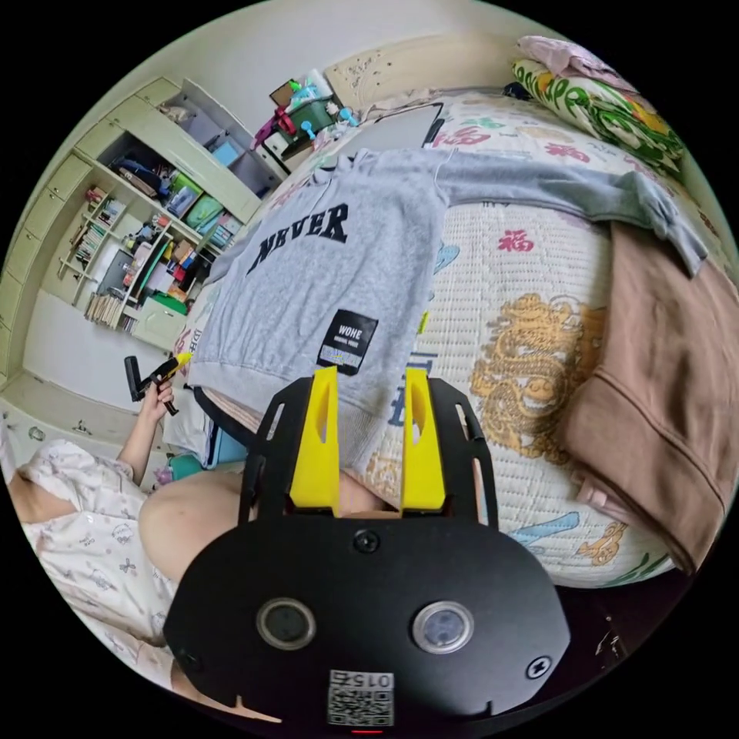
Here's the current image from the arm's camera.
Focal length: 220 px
How much is the distance from the surface at column 547, row 359 to the surface at column 196, row 261? Measure in cm. Answer: 417.4cm
i need the depth for the surface at column 525, row 413
Measure in cm. Answer: 24.5cm
Can you tell how far the surface at column 362, row 244 is from the camera? Measure in cm. Answer: 45.4cm
Can you tell how far the surface at column 546, row 385 is from the camera? Measure in cm. Answer: 24.0cm
how far apart the surface at column 546, row 385 and the surface at column 525, row 413
Measure in cm. Answer: 5.3cm
